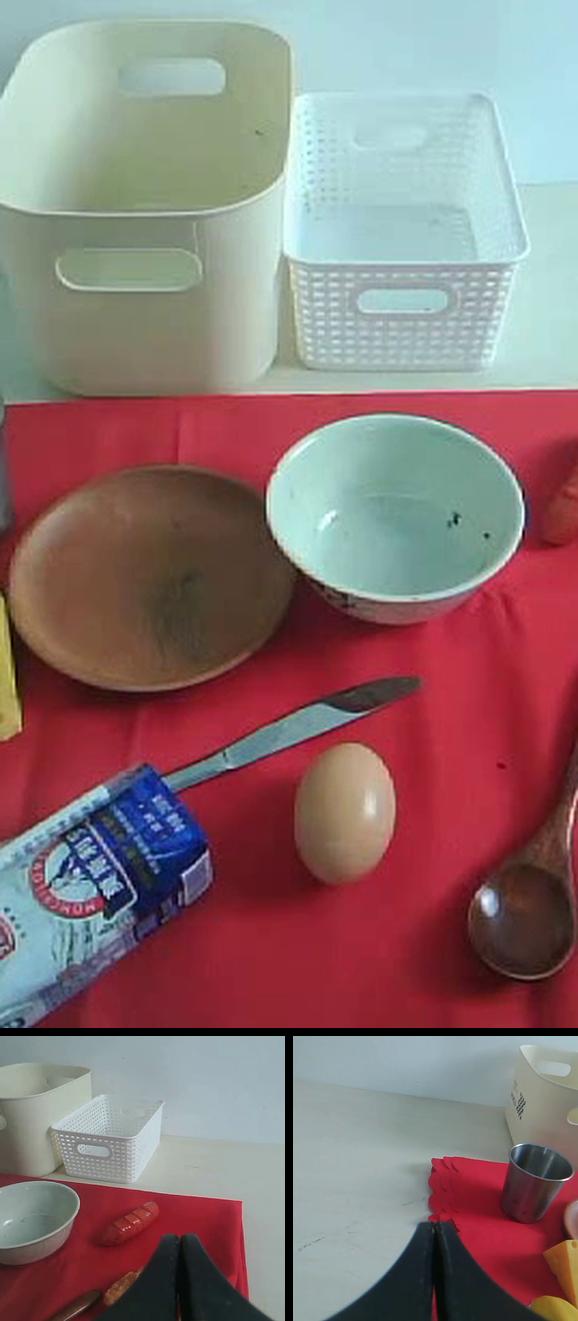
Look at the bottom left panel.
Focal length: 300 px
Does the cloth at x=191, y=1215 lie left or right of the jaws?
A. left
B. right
B
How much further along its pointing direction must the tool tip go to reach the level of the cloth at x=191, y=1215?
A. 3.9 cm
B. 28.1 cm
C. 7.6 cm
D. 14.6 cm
B
